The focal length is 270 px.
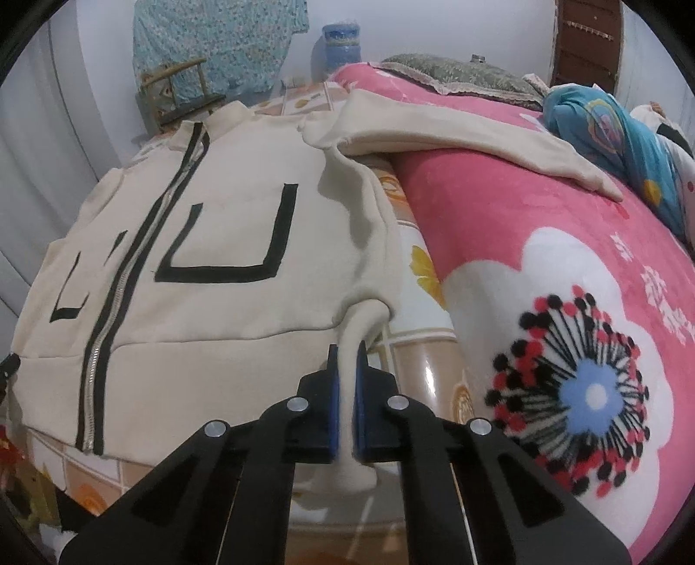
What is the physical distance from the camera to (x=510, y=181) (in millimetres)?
192

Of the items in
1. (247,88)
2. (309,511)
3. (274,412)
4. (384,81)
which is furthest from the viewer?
(247,88)

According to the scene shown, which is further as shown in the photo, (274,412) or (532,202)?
(532,202)

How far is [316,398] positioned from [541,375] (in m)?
0.117

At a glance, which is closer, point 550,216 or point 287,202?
point 550,216

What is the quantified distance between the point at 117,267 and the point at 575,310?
0.398 metres

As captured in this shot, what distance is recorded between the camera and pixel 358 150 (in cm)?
23.9

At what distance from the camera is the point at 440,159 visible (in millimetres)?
227

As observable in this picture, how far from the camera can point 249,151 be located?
13.01 inches

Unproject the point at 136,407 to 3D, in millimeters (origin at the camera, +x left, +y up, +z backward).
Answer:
(141, -80, -126)

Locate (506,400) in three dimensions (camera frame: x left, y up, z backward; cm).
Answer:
(-9.0, -6.2, -12.1)

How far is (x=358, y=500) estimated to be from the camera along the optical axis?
9.9 cm

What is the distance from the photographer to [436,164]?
22.6 cm

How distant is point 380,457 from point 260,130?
47.0 cm

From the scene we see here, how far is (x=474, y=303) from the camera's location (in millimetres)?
156

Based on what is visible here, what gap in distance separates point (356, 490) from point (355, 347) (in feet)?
0.207

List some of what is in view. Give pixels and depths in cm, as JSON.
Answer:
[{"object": "pink blanket", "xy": [500, 226], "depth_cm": 16.4}]

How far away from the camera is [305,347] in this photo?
0.484ft
